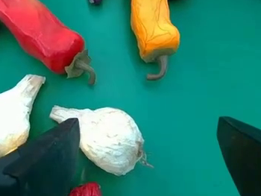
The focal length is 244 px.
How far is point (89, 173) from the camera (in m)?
0.18
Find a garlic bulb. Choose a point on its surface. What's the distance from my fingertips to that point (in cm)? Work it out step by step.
Where the fingertips would meet: at (146, 130), depth ≈ 10.9 cm
Garlic bulb: at (105, 137), depth ≈ 15.2 cm
Forward = object depth - fingertip depth = 15.2 - 10.9 = 4.3 cm
Right of the fingertips ≈ -2.2 cm
Down from the fingertips ≈ 1.1 cm
Straight-line distance = √(forward² + right² + down²) = √(4.3² + (-2.2)² + 1.1²) = 5.0 cm
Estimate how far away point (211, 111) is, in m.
0.21
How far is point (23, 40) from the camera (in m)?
0.19
